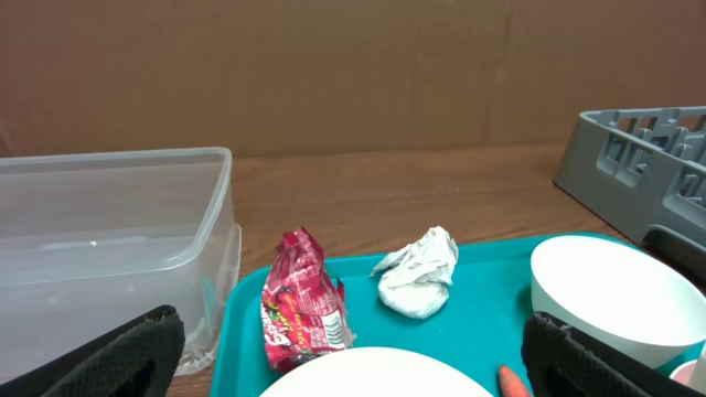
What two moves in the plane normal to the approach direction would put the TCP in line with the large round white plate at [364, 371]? Right by 0.01 m, then down by 0.14 m
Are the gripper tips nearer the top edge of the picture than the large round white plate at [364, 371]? Yes
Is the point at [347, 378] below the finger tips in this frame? Yes
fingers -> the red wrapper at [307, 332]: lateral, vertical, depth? Left by 0.03 m, then down by 0.13 m, then forward by 0.12 m
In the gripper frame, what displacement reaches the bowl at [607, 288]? Right by 0.22 m, then down by 0.13 m, then forward by 0.17 m
